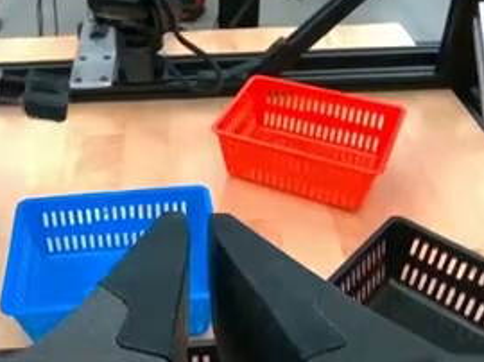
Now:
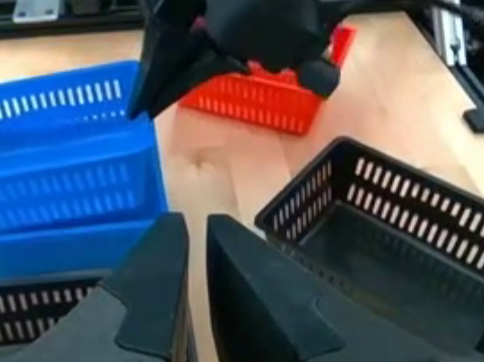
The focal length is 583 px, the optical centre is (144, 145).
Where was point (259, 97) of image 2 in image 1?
[309, 171]
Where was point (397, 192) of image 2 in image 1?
[452, 274]
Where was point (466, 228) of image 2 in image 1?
out of view
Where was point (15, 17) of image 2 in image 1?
[71, 82]
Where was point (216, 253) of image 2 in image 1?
on the gripper
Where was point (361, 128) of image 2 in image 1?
[413, 208]
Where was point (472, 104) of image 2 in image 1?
out of view
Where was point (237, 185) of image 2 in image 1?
hidden
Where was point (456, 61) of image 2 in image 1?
out of view
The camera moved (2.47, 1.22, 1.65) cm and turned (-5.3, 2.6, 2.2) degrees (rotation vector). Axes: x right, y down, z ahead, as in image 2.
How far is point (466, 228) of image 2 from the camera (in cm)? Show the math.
In image 1: out of view, so can't triangulate
Estimated depth ≈ 38.2 cm
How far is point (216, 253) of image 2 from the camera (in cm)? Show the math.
In image 1: it moves with the camera, so can't triangulate
Estimated depth ≈ 9.5 cm
